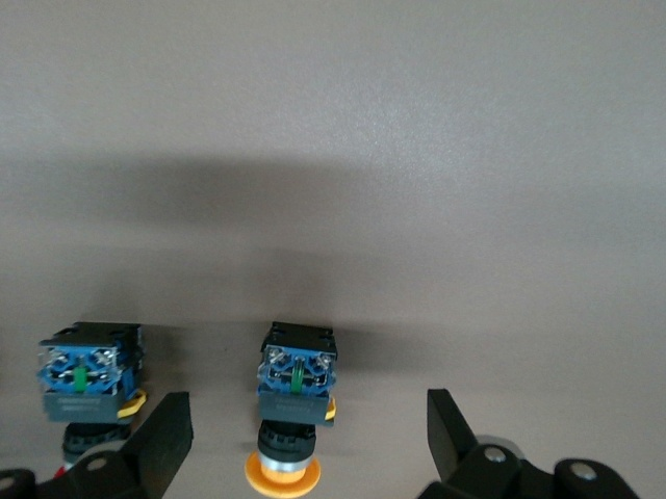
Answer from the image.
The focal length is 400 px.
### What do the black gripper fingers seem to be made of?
Black plastic or coated metal

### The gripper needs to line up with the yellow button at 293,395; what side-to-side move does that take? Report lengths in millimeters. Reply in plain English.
The lateral shift required before the jaws line up with the yellow button at 293,395 is 9 mm to the left.

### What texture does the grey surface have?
It looks mostly smooth with a fine, slightly grainy texture.

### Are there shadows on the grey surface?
Yes, soft dark shadows fall across the grey surface.

